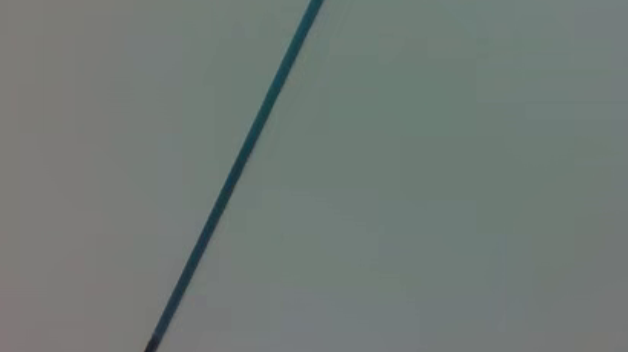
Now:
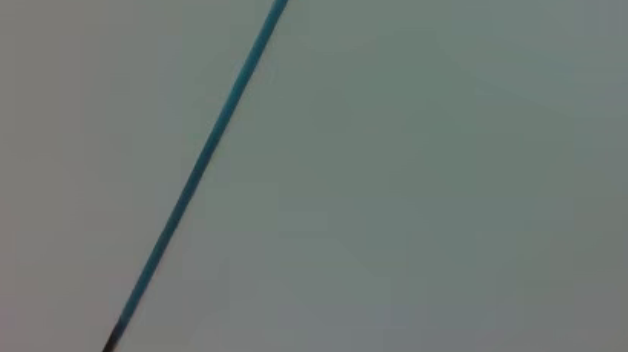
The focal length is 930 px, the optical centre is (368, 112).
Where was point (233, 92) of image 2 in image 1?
[265, 102]
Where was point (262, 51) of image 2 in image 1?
[294, 60]
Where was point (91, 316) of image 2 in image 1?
[126, 327]
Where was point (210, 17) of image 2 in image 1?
[241, 28]
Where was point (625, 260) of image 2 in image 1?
out of view
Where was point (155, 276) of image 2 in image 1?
[189, 287]
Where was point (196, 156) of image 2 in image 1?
[229, 167]
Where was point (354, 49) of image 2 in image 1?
[385, 57]
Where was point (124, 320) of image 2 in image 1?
[159, 331]
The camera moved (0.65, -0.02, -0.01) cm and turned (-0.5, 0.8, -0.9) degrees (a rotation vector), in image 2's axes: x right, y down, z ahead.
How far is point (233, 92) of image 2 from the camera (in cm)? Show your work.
Same point in image 1: (265, 102)
Lens distortion: small
With the camera's turn undone = (265, 102) rotated by (0.5, -0.8, 0.9) degrees = (252, 92)
Shift in x = 252 − 233 = 19 px
Pixels from centre = 252 − 368 = -116 px
Depth = (focal length × move right − pixels from centre × move ahead) / shift = (930 × 0.65 − (-116) × (-0.01)) / 19 = (604.5 − 1.16) / 19 = 603.34 / 19 = 31.8 cm
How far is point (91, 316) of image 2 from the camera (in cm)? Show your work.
Same point in image 1: (126, 327)
Lens distortion: small
With the camera's turn undone = (126, 327) rotated by (0.5, -0.8, 0.9) degrees = (109, 315)
Shift in x = 109 − 91 = 18 px
Pixels from centre = 109 − 368 = -259 px
Depth = (focal length × move right − pixels from centre × move ahead) / shift = (930 × 0.65 − (-259) × (-0.01)) / 18 = (604.5 − 2.59) / 18 = 601.91 / 18 = 33.4 cm
